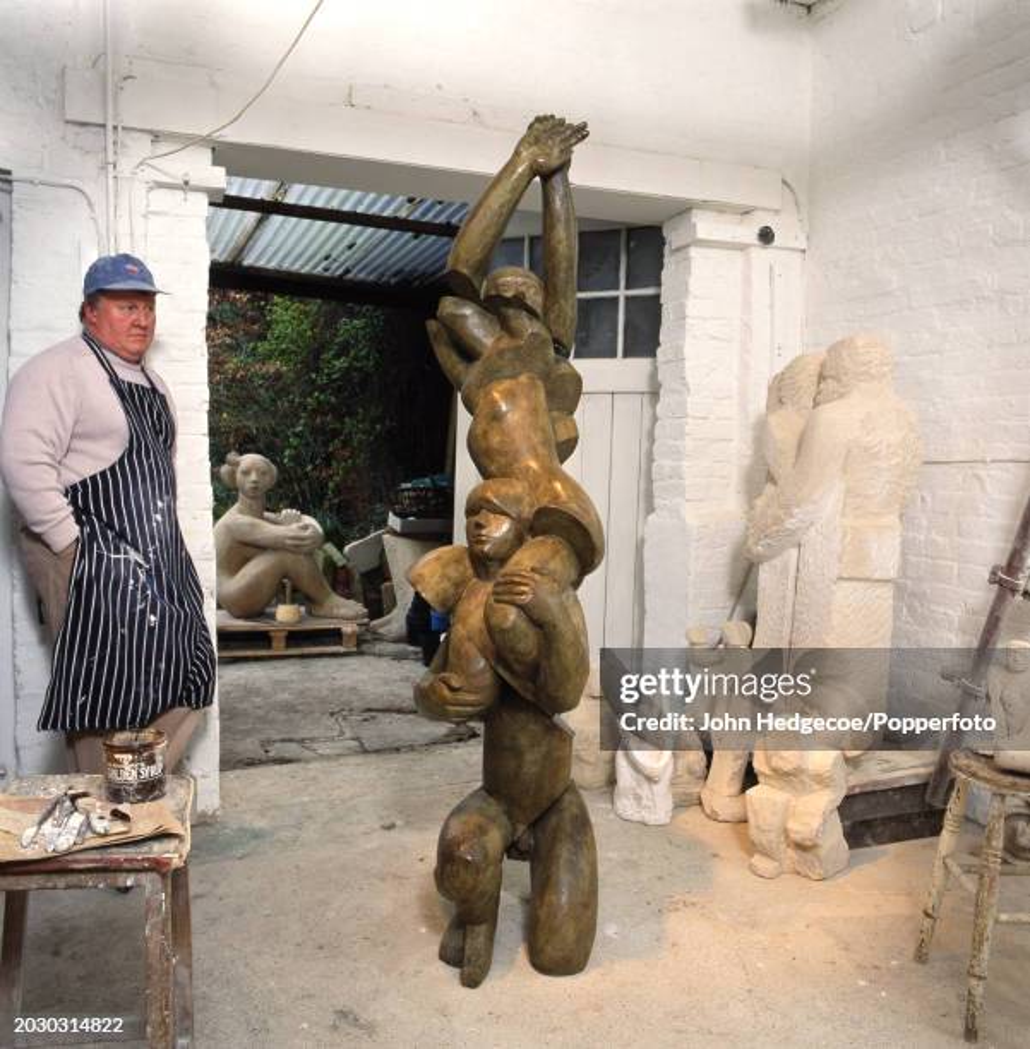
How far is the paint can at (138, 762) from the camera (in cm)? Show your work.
Edge pixels: (134, 730), (134, 804)
Real size ~ 14.9 cm
Size in the image = 804 - 730 = 74 px
Focal length ~ 960 px
Depth = focal length * real size / size in the image = 960 * 14.9 / 74 = 193.3 cm
